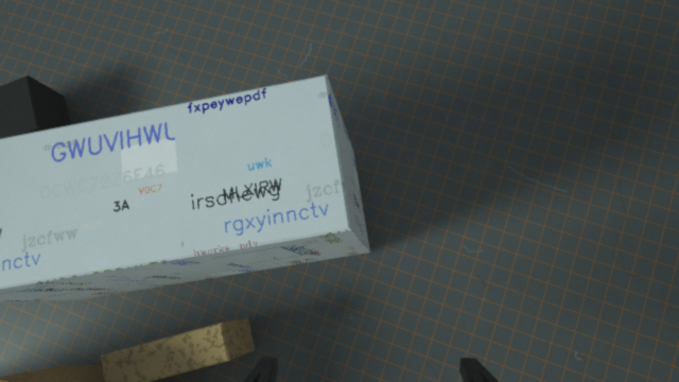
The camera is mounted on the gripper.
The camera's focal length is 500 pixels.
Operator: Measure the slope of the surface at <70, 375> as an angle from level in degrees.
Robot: Approx. 87 deg
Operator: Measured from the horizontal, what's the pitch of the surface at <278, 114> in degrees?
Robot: Approx. 0 deg
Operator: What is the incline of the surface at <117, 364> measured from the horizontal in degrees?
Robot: Approx. 0 deg
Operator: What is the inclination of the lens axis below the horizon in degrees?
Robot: Approx. 77 deg
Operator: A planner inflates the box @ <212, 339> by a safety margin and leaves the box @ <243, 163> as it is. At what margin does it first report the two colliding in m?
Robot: Approx. 0.023 meters
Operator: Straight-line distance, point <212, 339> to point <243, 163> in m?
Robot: Approx. 0.092 meters
